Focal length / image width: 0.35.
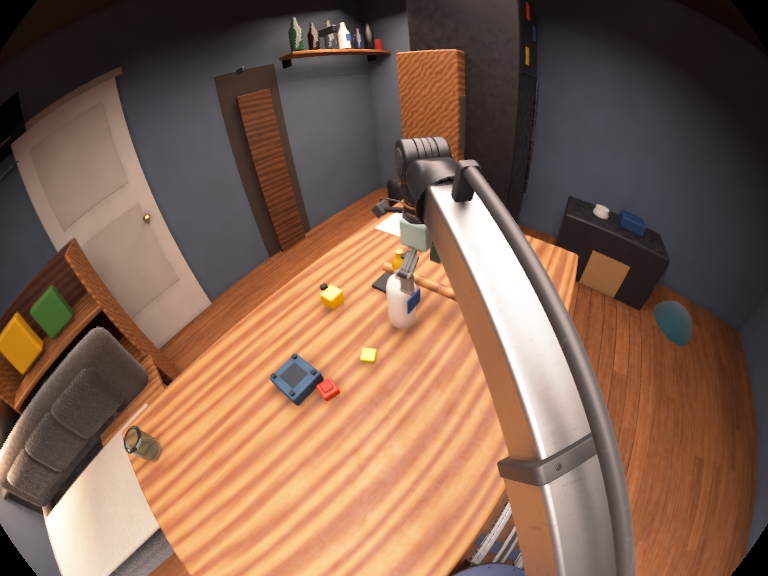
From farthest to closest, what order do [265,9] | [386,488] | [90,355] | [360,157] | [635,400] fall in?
1. [360,157]
2. [265,9]
3. [635,400]
4. [90,355]
5. [386,488]

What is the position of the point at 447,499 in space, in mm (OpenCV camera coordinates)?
(126, 420, 415)

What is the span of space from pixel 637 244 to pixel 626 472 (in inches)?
59.52

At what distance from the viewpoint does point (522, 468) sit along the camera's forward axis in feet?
0.480

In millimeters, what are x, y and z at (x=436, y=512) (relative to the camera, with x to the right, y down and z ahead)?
(103, 439, 397)

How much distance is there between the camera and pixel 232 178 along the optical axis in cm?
182.2

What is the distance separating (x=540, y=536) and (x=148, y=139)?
229.8 cm

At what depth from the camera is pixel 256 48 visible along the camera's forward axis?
138.6 centimetres

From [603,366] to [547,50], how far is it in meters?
2.434

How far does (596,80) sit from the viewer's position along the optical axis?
3.988 feet

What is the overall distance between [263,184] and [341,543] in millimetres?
2342

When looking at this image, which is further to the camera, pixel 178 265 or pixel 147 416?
pixel 178 265

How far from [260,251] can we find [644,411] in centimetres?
327.1

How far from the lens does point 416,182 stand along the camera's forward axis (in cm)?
31.1

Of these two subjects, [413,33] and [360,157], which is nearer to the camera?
[413,33]

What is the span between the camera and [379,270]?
3.088 ft

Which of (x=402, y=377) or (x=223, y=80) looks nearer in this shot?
(x=402, y=377)

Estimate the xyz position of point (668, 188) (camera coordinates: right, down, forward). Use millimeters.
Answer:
(2412, -843, 1270)

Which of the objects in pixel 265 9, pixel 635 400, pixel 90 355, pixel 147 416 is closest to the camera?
pixel 147 416

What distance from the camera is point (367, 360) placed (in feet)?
2.167

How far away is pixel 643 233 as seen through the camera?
1.346 m

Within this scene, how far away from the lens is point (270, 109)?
1.736 metres

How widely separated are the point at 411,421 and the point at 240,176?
216.5 centimetres
